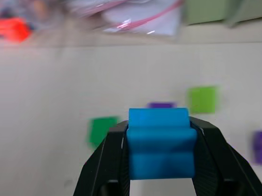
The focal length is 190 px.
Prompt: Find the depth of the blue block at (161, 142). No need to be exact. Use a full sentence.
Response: The blue block at (161, 142) appears at a camera distance of 3 inches.

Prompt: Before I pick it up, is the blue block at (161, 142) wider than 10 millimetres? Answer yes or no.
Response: Yes

